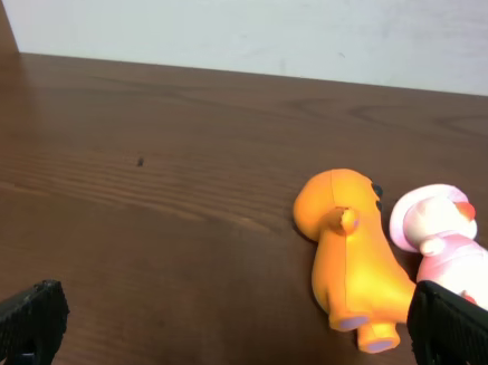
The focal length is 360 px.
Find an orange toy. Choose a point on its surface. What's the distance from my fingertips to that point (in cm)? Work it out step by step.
Where the fingertips would meet: pixel (228, 301), depth ≈ 9.5 cm
Orange toy: pixel (364, 287), depth ≈ 22.3 cm
Forward = object depth - fingertip depth = 22.3 - 9.5 = 12.8 cm
Right of the fingertips ≈ 8.2 cm
Down from the fingertips ≈ 3.7 cm
Distance = √(forward² + right² + down²) = √(12.8² + 8.2² + 3.7²) = 15.6 cm
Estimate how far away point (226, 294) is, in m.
0.274
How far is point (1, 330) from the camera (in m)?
0.074
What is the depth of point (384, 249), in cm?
24.7
